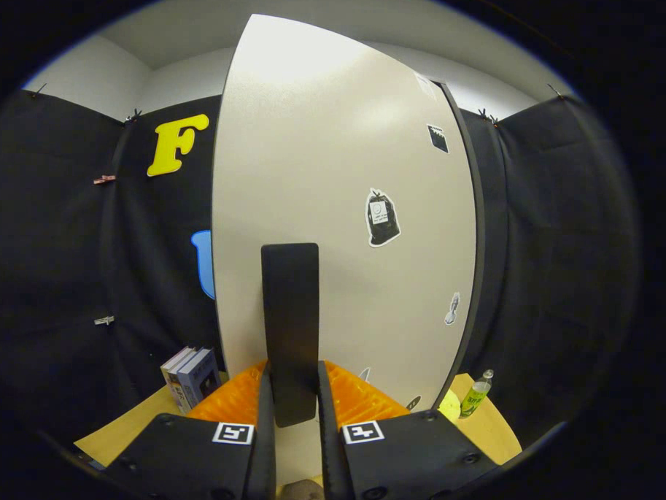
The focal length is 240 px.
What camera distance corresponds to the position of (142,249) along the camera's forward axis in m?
0.658

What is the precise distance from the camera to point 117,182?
647mm

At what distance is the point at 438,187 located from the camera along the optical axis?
0.792 ft

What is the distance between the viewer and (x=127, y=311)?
2.104 feet

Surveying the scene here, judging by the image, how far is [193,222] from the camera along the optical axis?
0.697 metres

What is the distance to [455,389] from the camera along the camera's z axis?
24.30 inches

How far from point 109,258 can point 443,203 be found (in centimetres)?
107.3

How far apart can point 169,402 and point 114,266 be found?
2.059 feet

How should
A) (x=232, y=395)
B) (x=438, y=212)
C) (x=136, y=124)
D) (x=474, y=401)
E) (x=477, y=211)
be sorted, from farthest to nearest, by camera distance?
1. (x=136, y=124)
2. (x=474, y=401)
3. (x=477, y=211)
4. (x=438, y=212)
5. (x=232, y=395)

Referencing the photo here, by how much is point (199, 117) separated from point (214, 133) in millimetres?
127

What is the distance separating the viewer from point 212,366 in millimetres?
506

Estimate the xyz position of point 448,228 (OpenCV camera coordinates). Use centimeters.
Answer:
(13.3, -3.0, 25.1)

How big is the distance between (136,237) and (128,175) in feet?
1.042

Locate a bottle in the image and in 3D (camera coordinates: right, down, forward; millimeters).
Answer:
[476, 394], at (383, 398, 408)

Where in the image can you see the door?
[338, 209]

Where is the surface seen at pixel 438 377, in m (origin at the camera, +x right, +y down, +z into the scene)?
(0.166, 0.210, 0.284)

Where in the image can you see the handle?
(289, 325)

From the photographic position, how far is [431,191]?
236mm

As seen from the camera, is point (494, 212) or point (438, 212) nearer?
point (438, 212)
